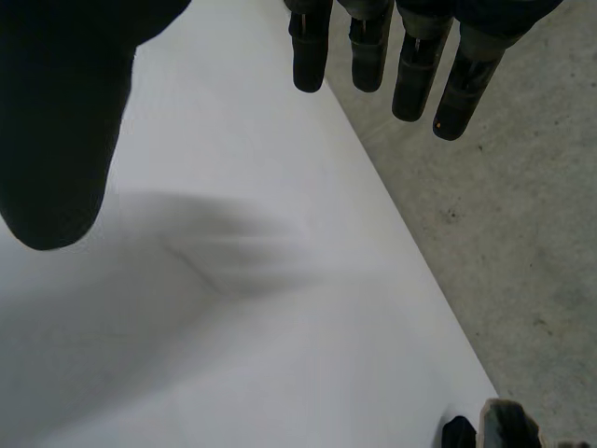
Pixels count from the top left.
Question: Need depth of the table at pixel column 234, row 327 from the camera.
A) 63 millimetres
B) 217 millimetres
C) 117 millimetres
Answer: B

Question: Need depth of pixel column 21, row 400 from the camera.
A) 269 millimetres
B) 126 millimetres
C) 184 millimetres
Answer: B

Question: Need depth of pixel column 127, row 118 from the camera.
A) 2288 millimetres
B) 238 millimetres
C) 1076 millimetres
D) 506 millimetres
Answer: B

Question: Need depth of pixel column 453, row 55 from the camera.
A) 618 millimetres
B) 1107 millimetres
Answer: A

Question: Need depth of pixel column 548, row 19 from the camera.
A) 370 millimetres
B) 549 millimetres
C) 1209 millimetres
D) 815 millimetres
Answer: B

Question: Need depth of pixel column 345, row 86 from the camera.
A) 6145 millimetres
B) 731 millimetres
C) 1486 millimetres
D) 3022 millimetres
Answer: B

